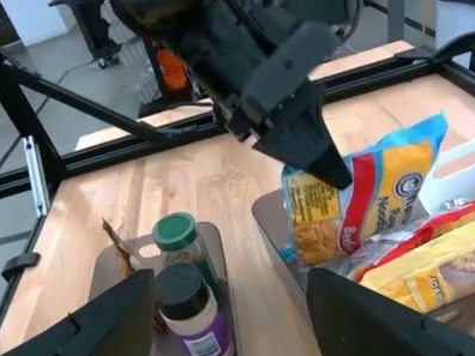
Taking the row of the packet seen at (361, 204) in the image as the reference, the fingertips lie below it.
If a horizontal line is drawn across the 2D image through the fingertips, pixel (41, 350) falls below it.
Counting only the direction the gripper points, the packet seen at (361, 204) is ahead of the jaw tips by 183 mm.
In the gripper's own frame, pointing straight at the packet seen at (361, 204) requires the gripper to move down.
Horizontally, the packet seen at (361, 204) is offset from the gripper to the right.
